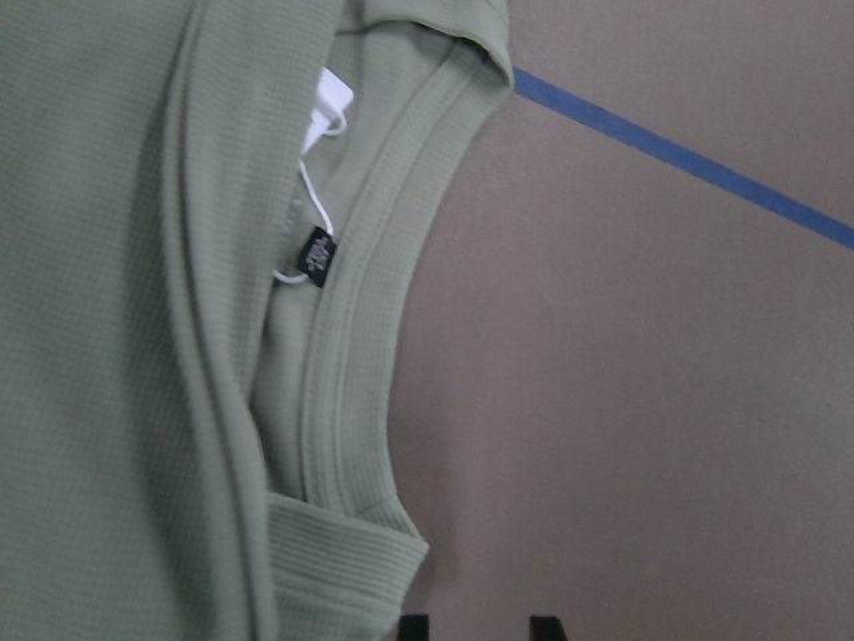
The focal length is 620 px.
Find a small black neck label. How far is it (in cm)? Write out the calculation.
Location: (318, 253)
Endpoints: (308, 277), (324, 232)
Size in the image = sqrt((324 - 308)^2 + (277 - 232)^2) = 48 px
Actual size: about 1.5 cm
Distance from the camera = focal length * actual size / size in the image = 620 * 1.5 / 48 = 19.4 cm
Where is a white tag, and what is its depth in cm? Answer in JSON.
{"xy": [334, 96], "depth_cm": 20.1}
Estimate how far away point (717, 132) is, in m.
0.26
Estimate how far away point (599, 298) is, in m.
0.22
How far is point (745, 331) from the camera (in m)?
0.25
